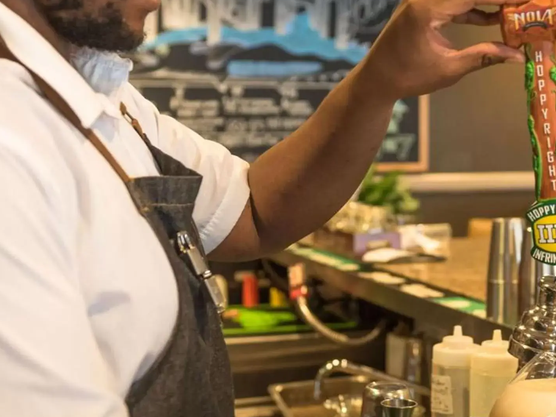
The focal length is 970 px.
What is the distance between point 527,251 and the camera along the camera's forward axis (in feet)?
5.72

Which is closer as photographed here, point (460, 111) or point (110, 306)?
point (110, 306)

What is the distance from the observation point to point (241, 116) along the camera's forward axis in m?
5.70

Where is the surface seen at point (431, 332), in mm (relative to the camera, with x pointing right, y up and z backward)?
(370, -300, -2349)

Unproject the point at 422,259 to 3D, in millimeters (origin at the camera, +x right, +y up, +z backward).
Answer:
(449, -160, -3018)

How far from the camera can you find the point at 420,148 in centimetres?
589

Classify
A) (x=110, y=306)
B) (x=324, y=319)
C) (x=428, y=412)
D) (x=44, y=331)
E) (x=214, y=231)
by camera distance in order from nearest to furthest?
(x=44, y=331) → (x=110, y=306) → (x=214, y=231) → (x=428, y=412) → (x=324, y=319)

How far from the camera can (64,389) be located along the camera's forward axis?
734mm

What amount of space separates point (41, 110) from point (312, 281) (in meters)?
2.27

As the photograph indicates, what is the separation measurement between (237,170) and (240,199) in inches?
1.8

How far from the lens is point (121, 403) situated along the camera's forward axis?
2.56 ft

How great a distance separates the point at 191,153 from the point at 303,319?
168 cm

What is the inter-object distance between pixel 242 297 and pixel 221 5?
7.80ft

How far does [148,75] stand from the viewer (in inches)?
219

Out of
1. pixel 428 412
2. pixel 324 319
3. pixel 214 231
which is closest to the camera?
pixel 214 231

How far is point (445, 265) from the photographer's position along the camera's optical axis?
2900mm

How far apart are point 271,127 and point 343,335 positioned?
315cm

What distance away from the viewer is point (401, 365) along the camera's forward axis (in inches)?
93.2

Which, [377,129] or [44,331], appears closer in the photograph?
[44,331]

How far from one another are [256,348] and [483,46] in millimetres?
1801

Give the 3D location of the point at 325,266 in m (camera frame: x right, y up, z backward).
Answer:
(0.14, -0.17, -2.86)

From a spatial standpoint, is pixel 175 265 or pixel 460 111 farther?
pixel 460 111

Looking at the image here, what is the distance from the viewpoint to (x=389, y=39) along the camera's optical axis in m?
1.15
